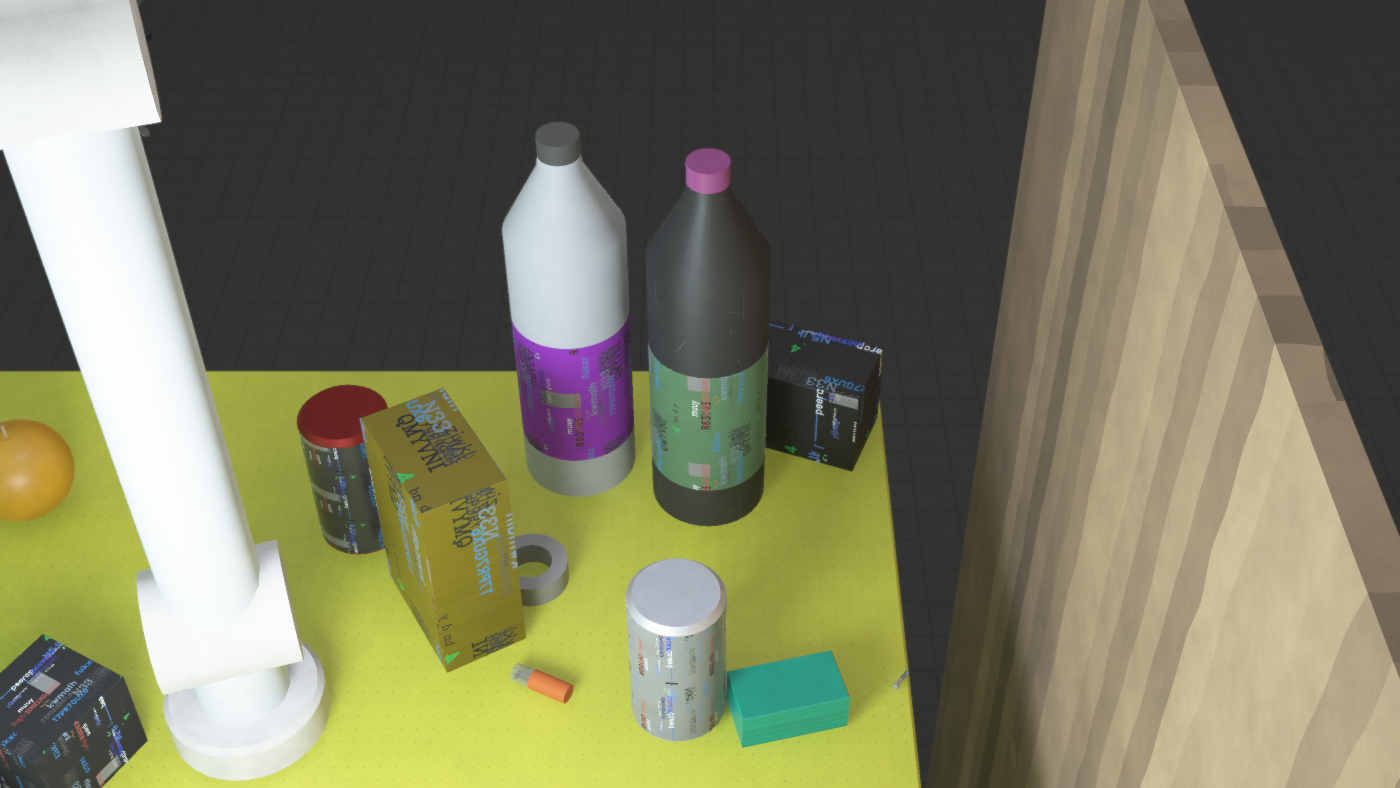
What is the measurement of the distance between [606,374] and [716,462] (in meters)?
0.105

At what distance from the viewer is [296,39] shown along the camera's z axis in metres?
3.265

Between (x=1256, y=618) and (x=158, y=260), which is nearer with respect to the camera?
(x=1256, y=618)

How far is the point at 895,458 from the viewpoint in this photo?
2.424 metres

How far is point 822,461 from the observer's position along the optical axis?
1355 mm

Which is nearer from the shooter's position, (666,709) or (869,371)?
(666,709)

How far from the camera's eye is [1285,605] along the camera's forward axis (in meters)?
0.708

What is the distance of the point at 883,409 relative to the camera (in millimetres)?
2499

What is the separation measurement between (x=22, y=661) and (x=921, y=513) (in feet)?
4.717

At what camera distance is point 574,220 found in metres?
1.167

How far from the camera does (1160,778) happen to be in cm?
90.4

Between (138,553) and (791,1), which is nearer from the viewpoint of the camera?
(138,553)

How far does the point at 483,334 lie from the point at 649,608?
1.583 metres

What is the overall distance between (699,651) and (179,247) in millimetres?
1943

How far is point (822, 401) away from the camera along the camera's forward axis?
1311 millimetres

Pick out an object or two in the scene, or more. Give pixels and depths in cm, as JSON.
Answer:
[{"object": "box", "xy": [446, 527], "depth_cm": 111.2}]

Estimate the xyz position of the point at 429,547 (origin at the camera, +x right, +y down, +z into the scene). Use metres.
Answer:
(-0.178, 0.101, 1.115)

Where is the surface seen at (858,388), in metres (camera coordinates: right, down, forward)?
(0.122, -0.004, 1.306)
